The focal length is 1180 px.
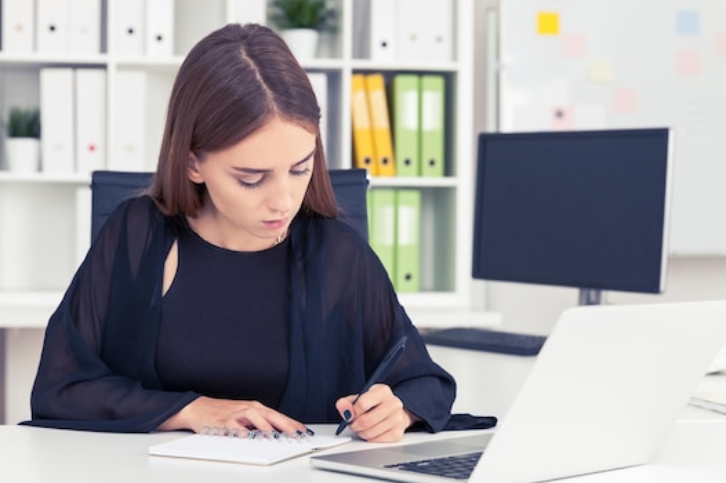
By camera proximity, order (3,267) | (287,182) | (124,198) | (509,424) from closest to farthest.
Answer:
(509,424), (287,182), (124,198), (3,267)

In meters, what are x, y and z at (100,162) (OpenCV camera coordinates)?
(-0.74, -0.22, 3.34)

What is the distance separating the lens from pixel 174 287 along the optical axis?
1753 millimetres

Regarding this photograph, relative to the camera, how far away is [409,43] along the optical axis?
3.44 metres

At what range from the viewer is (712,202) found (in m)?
3.79

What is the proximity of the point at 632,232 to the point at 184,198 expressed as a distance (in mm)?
1064

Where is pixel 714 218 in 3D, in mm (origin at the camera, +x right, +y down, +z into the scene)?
(1123, -73, 3795)

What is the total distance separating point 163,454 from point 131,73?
87.2 inches

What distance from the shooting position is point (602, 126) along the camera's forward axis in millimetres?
3742

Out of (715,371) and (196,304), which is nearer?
(196,304)

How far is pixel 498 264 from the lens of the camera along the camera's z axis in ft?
8.69

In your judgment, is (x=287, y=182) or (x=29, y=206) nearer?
(x=287, y=182)

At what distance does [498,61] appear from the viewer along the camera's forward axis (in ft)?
12.2

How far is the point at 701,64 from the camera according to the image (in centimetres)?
378

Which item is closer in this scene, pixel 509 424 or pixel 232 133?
pixel 509 424

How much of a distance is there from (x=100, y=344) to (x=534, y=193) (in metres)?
1.18

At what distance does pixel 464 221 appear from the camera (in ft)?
11.3

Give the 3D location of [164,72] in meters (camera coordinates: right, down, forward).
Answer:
(-0.59, -0.50, 3.53)

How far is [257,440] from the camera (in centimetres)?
136

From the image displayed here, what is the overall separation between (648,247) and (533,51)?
1.46 m

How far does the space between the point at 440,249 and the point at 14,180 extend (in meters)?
1.27

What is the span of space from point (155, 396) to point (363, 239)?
568 mm

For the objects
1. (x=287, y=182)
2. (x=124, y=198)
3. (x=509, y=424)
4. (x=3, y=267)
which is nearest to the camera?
(x=509, y=424)
